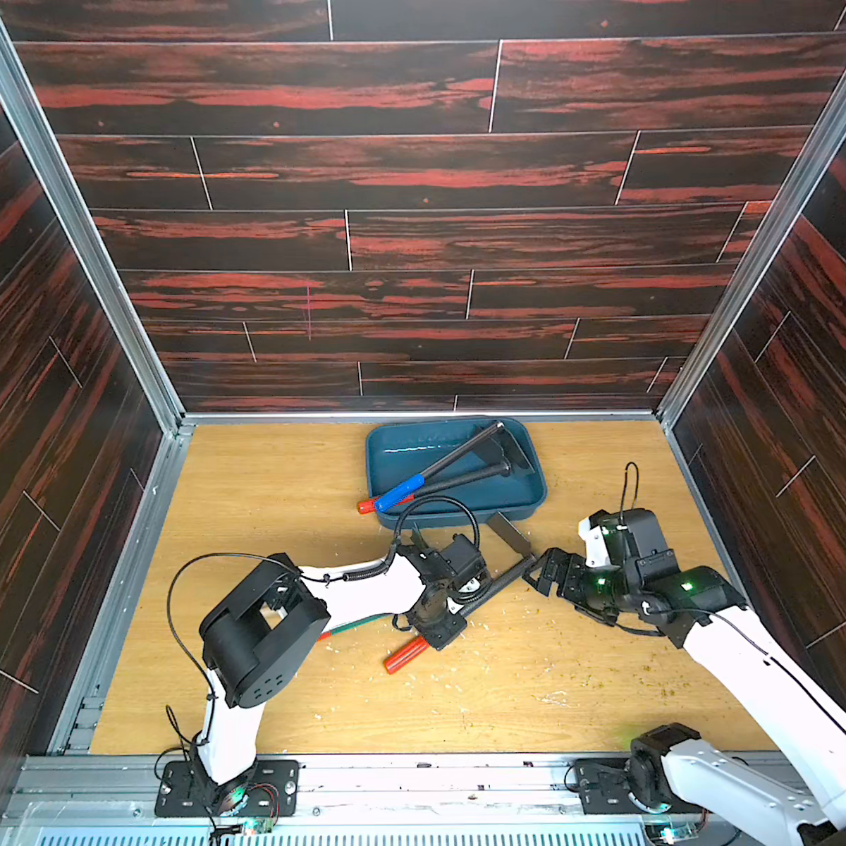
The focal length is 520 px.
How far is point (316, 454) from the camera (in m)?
1.17
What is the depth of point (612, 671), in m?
0.86
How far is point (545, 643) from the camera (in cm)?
89.6
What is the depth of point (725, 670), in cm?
50.4
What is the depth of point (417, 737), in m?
0.80
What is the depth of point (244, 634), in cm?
50.5
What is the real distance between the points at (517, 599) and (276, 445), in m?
0.63
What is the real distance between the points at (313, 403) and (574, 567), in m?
0.76
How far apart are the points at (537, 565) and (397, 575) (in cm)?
24.6
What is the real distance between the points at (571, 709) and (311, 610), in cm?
55.5
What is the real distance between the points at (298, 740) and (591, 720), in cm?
46.0
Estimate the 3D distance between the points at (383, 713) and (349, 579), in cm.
37.2
